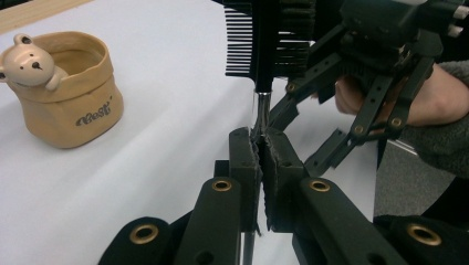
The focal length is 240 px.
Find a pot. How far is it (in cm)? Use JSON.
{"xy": [61, 87], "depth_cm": 18.2}
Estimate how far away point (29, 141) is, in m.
0.229
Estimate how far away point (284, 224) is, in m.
0.082
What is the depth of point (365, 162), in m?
0.289
